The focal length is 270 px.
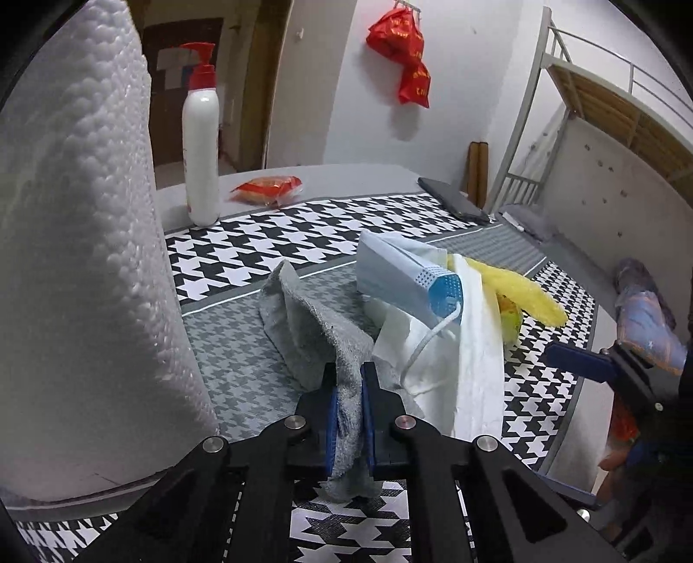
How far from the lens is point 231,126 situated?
7.698 ft

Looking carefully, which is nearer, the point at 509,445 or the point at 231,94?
the point at 509,445

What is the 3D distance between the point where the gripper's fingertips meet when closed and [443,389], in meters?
0.056

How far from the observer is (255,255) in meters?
0.227

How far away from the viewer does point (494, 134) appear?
1770 millimetres

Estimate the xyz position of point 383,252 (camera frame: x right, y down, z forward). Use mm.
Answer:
(22, -30, 162)

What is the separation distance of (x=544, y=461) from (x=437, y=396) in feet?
0.348

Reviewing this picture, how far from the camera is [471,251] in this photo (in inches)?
12.27

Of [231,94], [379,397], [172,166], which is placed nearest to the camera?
[379,397]

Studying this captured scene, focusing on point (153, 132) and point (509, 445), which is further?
point (153, 132)

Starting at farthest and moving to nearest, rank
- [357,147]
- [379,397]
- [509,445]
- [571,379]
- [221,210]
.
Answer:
[357,147], [221,210], [571,379], [509,445], [379,397]

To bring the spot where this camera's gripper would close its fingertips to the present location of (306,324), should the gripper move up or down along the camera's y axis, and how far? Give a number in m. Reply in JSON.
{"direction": "up", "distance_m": 0.023}

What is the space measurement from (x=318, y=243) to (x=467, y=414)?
0.202 metres

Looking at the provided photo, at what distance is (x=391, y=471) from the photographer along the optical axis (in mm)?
62

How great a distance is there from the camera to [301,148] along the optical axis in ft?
4.505

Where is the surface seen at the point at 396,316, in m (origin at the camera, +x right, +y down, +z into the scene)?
(0.032, 0.010, 0.175)

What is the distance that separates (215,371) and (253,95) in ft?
9.065

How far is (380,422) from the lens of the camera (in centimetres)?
7.8

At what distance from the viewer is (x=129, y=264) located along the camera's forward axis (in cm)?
4.2

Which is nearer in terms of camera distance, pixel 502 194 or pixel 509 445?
pixel 509 445

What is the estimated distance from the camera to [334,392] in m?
0.095

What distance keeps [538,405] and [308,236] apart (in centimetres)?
26.1

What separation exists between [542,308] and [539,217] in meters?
1.760

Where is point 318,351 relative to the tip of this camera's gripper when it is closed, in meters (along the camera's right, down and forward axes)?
(-0.016, -0.009, 0.006)

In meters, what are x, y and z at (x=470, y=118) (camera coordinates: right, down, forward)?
(0.945, -1.418, 1.555)

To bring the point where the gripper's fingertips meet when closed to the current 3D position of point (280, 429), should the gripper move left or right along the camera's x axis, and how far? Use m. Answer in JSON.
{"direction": "left", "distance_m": 0.020}

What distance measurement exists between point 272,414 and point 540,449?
18.3 cm
